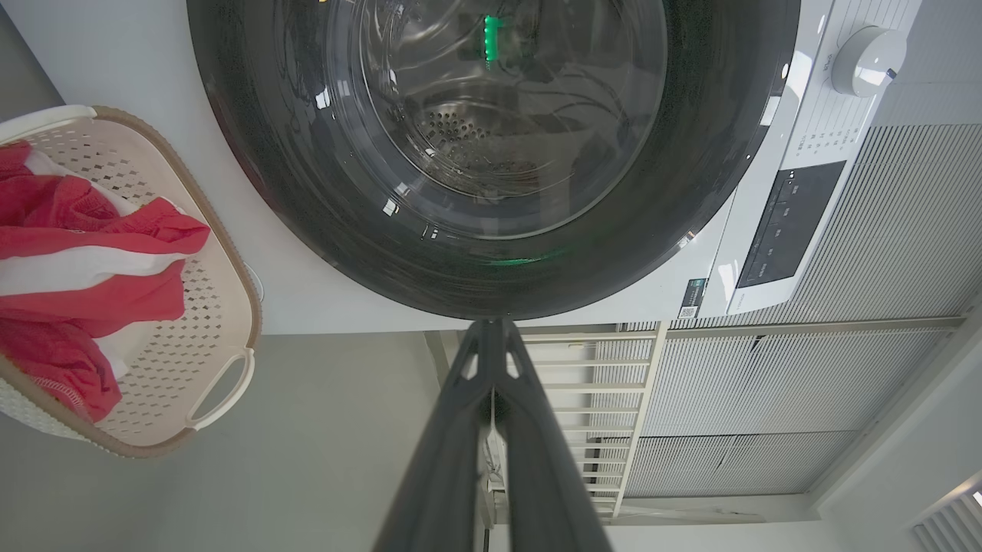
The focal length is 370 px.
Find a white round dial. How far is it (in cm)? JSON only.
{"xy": [871, 56], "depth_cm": 30.0}
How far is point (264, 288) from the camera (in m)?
0.472
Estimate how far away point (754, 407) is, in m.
2.055
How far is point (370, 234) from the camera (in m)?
0.416
